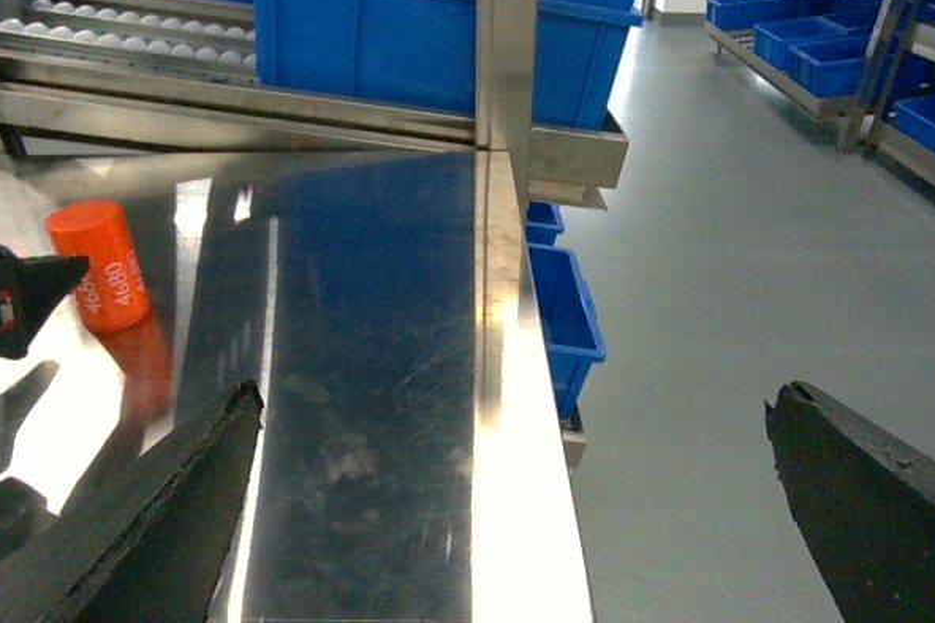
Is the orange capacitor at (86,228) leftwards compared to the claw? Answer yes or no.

yes

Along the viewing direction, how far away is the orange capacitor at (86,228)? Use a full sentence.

In camera coordinates, the orange capacitor at (86,228) has a depth of 41.0 cm.

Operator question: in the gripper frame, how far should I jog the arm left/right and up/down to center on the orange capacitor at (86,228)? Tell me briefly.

It's 25.4 cm to the left and 11.8 cm down.

